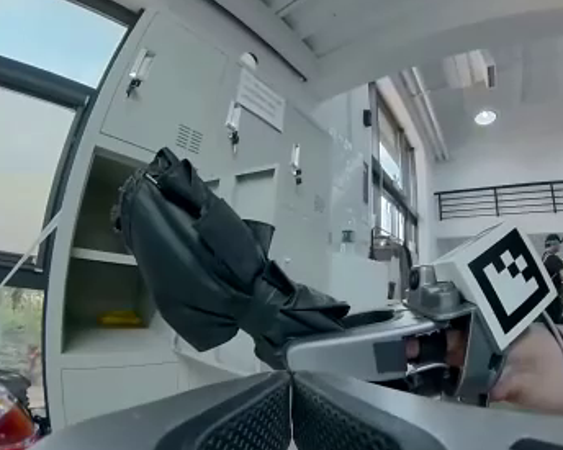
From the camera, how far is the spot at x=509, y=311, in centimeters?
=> 11.3 cm
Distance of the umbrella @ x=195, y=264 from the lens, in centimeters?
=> 15.5 cm
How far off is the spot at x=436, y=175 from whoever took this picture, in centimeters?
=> 581.5 cm
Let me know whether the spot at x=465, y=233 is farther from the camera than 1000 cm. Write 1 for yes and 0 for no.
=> 0
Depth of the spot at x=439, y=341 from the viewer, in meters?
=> 0.134 m
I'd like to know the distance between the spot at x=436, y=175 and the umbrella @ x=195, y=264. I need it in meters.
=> 7.093 m
